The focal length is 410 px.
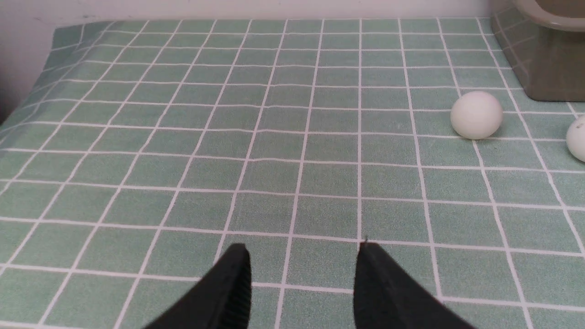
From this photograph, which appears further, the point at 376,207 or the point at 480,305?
the point at 376,207

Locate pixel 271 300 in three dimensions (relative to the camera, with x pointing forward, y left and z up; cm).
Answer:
(26.0, 1.4, -8.2)

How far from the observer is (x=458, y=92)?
0.413m

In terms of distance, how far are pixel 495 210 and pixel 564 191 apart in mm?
60

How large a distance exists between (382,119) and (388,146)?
39 mm

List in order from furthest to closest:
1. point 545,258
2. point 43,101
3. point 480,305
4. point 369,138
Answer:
point 43,101 > point 369,138 > point 545,258 > point 480,305

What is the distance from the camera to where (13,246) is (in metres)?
0.298

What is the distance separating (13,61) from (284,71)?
1.557 ft

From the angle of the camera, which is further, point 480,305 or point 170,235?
point 170,235

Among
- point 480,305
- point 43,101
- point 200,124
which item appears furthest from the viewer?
point 43,101

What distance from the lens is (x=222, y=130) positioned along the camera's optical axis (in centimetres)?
38.7

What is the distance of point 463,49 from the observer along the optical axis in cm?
47.4

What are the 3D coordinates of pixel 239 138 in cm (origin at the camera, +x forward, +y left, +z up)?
(37.8, 5.0, 2.9)

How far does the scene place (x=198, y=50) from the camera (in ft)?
1.642

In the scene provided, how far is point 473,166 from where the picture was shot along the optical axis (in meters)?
0.337

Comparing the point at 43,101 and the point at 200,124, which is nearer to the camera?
the point at 200,124

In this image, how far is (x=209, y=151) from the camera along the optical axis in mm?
366

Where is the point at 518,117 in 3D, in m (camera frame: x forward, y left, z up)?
(0.380, -0.206, 0.048)

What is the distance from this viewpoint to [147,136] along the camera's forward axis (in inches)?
15.14

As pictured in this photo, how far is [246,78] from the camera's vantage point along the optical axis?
17.78 inches

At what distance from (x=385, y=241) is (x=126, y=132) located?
0.258 meters

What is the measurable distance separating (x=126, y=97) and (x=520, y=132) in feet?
1.259

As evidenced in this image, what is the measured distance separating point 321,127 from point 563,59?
0.695 ft
